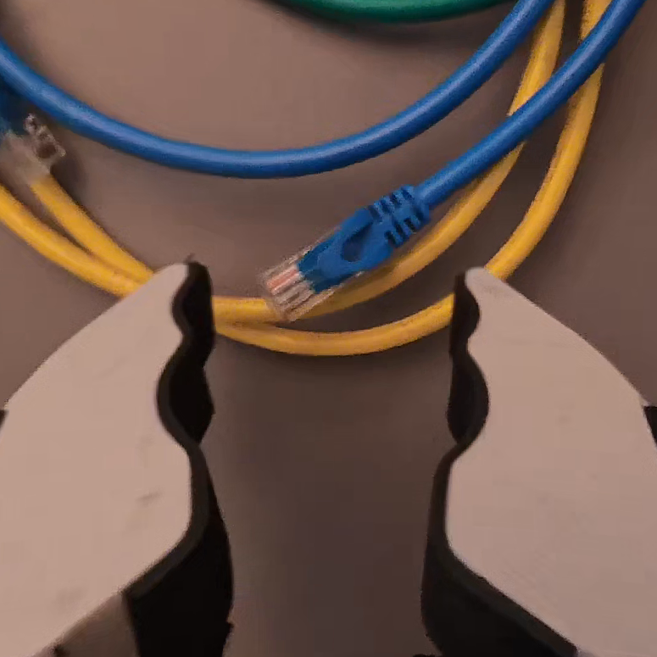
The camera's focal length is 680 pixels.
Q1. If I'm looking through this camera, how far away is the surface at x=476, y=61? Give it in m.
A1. 0.143 metres

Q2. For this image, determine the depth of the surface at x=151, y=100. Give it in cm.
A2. 16.4 centimetres

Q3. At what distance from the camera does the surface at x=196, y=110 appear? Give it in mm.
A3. 164 millimetres

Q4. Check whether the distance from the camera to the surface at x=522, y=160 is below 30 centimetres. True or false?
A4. true

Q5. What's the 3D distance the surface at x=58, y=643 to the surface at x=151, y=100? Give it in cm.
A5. 13.2 centimetres

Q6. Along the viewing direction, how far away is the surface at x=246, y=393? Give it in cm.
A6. 17.9 centimetres

